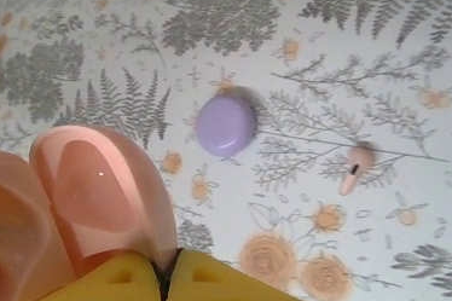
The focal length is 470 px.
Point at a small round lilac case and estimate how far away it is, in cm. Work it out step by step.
Position in the image: (226, 125)
Edges: (203, 148), (247, 104)
Size in the image = √((247 − 203)² + (148 − 104)²) = 62 px
True size ≈ 4.8 cm
Distance = focal length × true size / size in the image = 470 × 4.8 / 62 = 36.4 cm
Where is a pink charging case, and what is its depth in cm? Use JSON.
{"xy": [10, 231], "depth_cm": 8.0}
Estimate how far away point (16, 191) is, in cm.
7.9
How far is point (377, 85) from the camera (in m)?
0.323
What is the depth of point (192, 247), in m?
0.368
